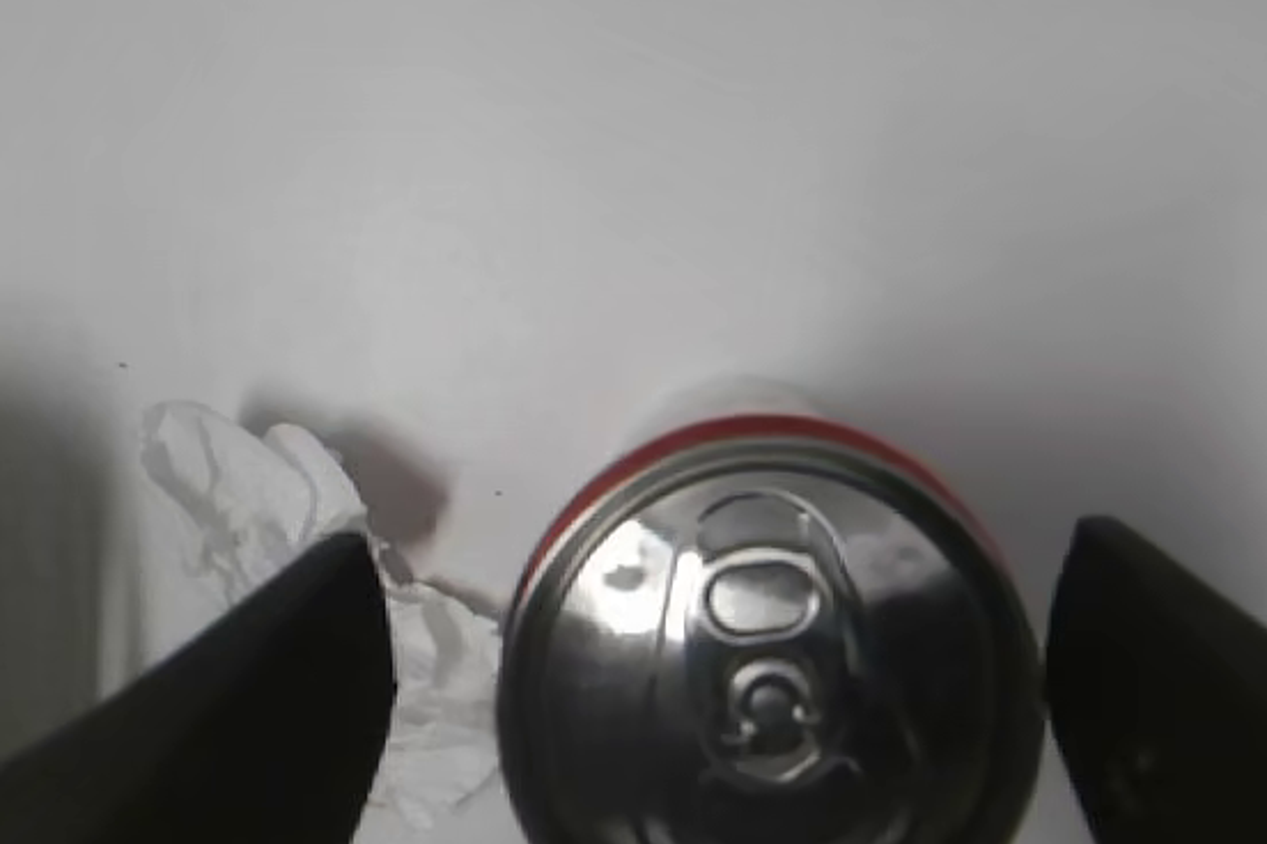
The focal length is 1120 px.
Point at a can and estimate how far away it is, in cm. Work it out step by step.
Location: (772, 719)
Edge pixels: (525, 570), (1014, 830)
Span in the image = sqrt((1014 - 525)**2 + (830 - 570)**2) = 554 px
Physical span ~ 5.5 cm
Distance from the camera = focal length * physical span / span in the image = 1120 * 5.5 / 554 = 11.1 cm
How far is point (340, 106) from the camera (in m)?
0.245
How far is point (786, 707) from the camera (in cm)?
10.9
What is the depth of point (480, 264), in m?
0.247
